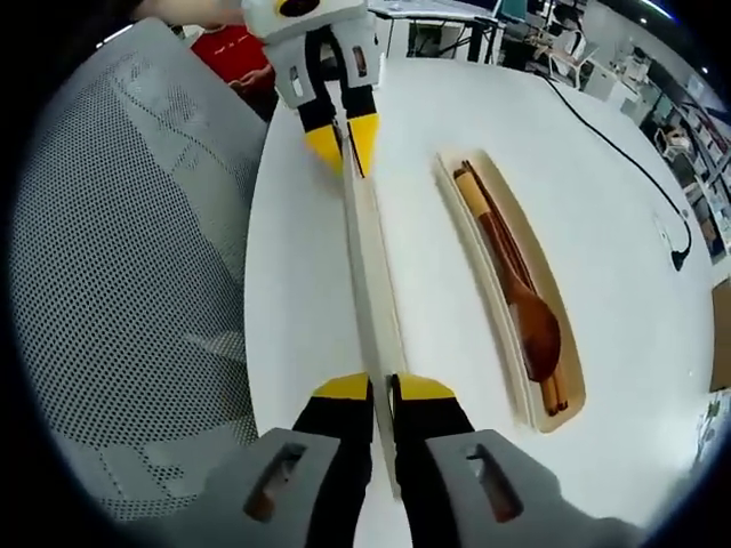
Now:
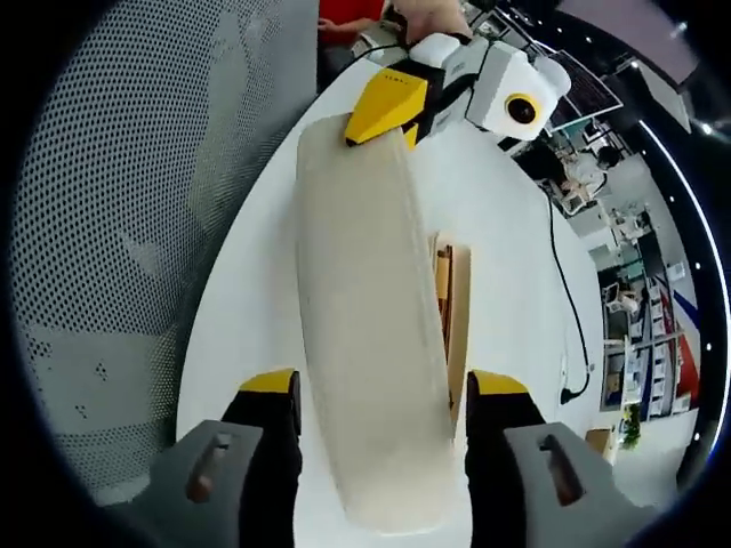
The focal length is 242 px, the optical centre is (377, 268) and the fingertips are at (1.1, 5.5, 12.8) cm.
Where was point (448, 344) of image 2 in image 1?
[520, 260]
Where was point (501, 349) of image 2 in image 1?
[587, 240]
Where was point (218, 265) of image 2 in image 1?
[249, 301]
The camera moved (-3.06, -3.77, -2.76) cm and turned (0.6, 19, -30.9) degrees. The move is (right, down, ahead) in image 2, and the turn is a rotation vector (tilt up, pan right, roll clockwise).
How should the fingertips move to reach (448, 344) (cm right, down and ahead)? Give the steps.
Match in image 1: (520, 260)
Lens distortion: significant, but it mostly cancels in the depth
With the camera's turn undone = (520, 260) rotated by (-0.6, -19, 30.9) degrees = (416, 309)
Shift in y = 309 − 344 = -35 px
Pixels from centre = 309 − 268 = 41 px
Depth = (focal length × move down − pixels from centre × move ahead) / shift = (242 × (-3.77) − 41 × (-2.76)) / (-35) = (-912.34 − (-113.16)) / (-35) = -799.18 / (-35) = 22.8 cm
Right of the camera ≈ 7.2 cm
Down from the camera ≈ 7.7 cm
From the fingertips = (right, down, depth) − fingertips = (7.2, 7.7, 22.8) − (1.1, 5.5, 12.8) = (6.1, 2.2, 10.0) cm
Is that point where the fingertips would close? no
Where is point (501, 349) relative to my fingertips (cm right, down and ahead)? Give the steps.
Match in image 1: (587, 240)
Lens distortion: too large to triangulate
Depth by eye ≈ 27.3 cm
Right of the camera ≈ 16.3 cm
Down from the camera ≈ 10.7 cm
From the fingertips = (right, down, depth) − fingertips = (16.3, 10.7, 27.3) − (1.1, 5.5, 12.8) = (15.2, 5.2, 14.5) cm
Is that point where the fingertips would close? no
